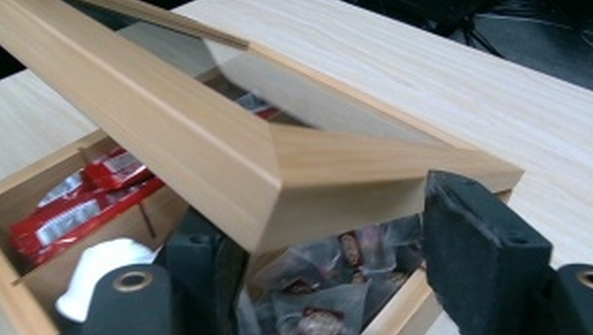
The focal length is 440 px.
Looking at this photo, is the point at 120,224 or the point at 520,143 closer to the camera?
the point at 120,224

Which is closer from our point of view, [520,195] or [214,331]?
[214,331]

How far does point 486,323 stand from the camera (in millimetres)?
71

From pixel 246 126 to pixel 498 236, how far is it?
4.8cm

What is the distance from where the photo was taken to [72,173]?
283 mm

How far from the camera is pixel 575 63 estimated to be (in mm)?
1614

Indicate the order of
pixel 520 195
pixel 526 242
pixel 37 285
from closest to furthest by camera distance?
pixel 526 242
pixel 37 285
pixel 520 195

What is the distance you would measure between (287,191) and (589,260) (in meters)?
0.316

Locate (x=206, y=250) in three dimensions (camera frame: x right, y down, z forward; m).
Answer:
(-0.014, 0.013, 0.067)

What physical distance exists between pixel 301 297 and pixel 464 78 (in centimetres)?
33.7

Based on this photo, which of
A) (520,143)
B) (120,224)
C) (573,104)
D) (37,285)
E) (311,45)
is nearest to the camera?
(37,285)

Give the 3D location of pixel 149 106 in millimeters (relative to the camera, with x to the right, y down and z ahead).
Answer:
(-27, -11, 82)

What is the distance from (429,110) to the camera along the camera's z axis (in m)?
0.426

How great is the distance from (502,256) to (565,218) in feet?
1.026

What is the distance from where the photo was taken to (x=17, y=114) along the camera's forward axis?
0.434 metres

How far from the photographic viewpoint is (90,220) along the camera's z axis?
0.782 feet

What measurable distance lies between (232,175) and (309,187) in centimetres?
1.3

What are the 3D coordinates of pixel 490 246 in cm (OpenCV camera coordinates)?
(3.0, 1.2, 6.9)

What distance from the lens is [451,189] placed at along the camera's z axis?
8.5cm

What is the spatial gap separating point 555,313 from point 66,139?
427mm

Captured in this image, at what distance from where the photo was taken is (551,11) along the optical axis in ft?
6.269

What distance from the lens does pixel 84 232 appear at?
0.766ft

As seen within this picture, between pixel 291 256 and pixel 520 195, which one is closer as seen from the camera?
pixel 291 256
